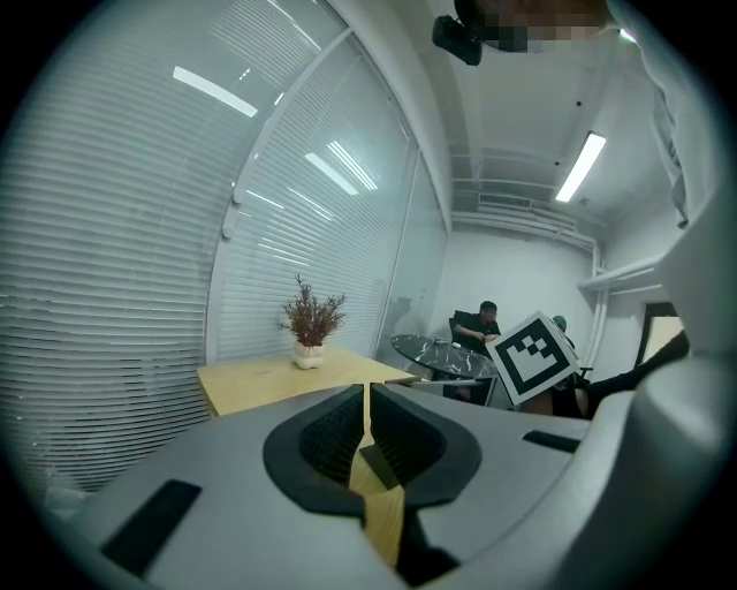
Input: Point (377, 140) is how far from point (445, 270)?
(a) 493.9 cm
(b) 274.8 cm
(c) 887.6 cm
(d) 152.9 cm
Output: b
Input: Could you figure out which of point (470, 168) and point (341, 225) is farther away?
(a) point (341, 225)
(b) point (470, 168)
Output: b
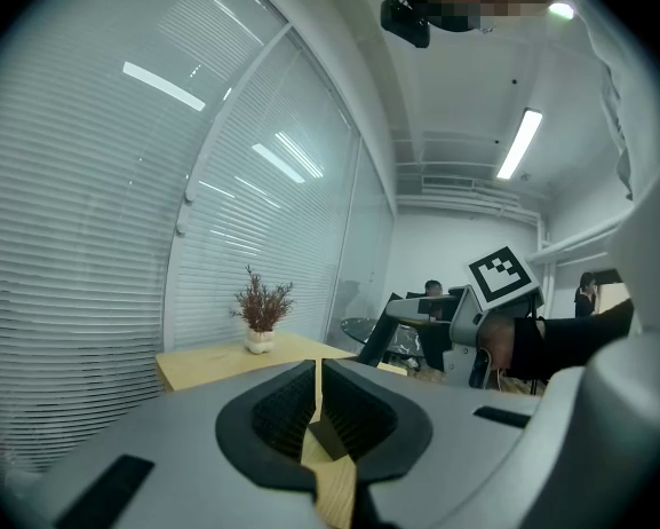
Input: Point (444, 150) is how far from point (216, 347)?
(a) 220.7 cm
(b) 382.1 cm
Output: b
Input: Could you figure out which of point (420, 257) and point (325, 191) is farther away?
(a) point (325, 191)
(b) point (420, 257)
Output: b
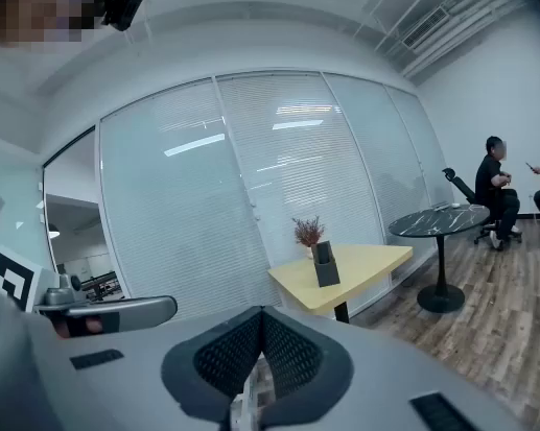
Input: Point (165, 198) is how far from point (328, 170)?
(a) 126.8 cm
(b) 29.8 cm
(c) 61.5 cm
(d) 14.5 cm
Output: a
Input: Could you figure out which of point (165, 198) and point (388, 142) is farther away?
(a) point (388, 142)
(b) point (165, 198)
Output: a
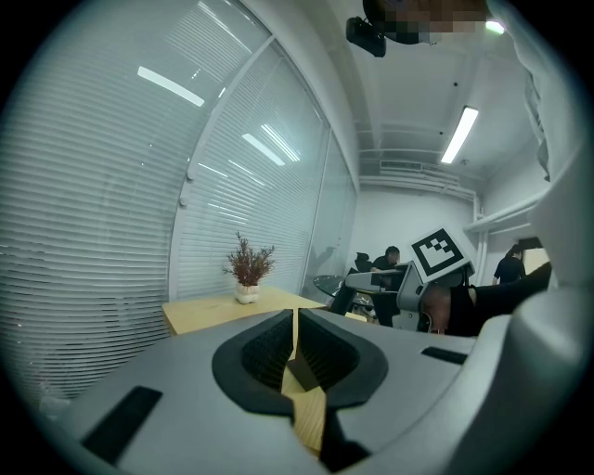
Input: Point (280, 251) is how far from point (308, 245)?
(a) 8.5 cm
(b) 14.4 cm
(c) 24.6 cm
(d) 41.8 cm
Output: d
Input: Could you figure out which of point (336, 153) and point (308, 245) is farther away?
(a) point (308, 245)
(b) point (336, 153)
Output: b
